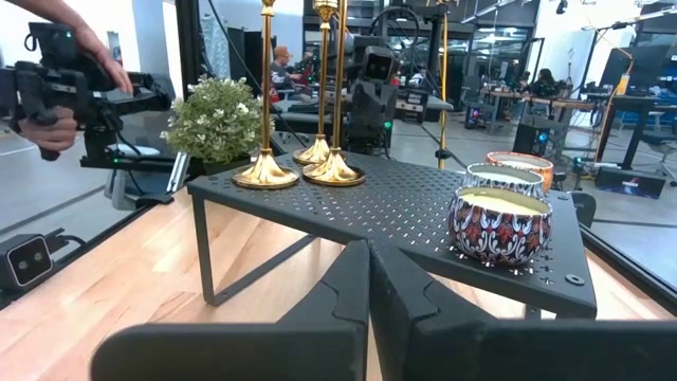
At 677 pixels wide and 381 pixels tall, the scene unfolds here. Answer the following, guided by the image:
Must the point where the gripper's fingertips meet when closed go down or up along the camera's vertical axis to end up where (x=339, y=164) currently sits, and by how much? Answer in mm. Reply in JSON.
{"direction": "up", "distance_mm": 48}

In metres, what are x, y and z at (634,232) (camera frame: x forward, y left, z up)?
(2.673, -2.359, -0.306)

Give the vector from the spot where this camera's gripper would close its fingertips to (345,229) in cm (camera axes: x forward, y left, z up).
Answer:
(13.8, 0.3, -0.7)

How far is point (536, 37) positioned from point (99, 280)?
5.19 meters

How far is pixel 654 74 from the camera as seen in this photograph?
3412 millimetres

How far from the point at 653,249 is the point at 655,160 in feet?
6.80

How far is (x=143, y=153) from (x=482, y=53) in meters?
4.82

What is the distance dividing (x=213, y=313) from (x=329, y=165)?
0.20 metres

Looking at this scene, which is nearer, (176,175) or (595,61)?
(176,175)

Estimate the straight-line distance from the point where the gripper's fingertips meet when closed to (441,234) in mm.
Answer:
156

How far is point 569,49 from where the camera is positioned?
163.26 inches

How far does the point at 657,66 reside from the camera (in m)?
3.39

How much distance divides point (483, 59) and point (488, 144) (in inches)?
45.38

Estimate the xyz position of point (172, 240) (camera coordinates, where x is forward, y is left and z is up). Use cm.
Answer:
(49.5, 23.6, -6.9)

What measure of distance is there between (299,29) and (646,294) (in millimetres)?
5447

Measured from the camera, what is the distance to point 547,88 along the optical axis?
429.8 cm

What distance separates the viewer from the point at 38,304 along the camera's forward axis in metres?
0.35

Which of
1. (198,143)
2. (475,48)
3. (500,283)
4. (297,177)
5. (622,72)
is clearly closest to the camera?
(500,283)

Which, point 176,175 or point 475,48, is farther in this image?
point 475,48

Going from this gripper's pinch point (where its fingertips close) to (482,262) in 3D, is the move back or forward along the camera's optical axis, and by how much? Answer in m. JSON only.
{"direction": "forward", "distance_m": 0.101}

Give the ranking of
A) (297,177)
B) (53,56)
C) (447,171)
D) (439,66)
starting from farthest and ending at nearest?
(439,66)
(53,56)
(447,171)
(297,177)

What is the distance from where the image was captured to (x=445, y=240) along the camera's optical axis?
0.24 meters

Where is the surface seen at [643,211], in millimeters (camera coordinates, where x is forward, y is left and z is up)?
(3115, -2836, -162)

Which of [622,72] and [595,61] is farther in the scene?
[595,61]

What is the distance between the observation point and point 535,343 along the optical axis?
34mm

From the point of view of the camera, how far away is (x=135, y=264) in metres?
0.43

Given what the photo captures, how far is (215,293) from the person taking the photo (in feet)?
1.26
